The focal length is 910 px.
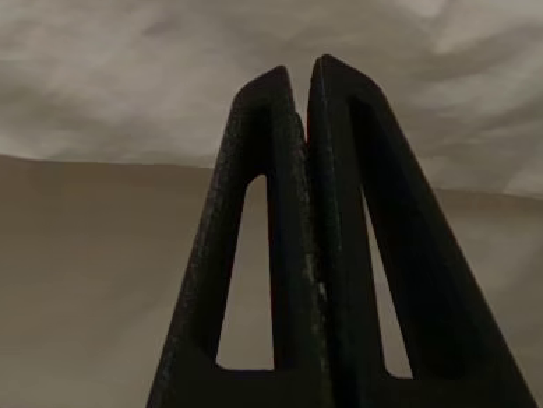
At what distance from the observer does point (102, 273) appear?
17.15 inches

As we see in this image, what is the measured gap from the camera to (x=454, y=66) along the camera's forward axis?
1.012 feet

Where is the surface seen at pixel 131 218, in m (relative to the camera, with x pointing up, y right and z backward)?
(-0.006, -0.064, -0.412)

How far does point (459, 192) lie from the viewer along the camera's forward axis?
0.364 metres

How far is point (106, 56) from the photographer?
27.3cm

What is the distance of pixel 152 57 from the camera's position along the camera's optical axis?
28.3 cm

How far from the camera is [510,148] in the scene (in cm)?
34.2

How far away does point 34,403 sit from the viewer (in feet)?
1.580

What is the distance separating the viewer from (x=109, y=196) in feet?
1.316

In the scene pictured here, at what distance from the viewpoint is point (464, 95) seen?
1.044ft

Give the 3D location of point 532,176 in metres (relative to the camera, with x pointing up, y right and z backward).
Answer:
(0.011, 0.099, -0.353)

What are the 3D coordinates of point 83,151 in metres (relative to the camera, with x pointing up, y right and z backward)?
(0.016, -0.059, -0.277)
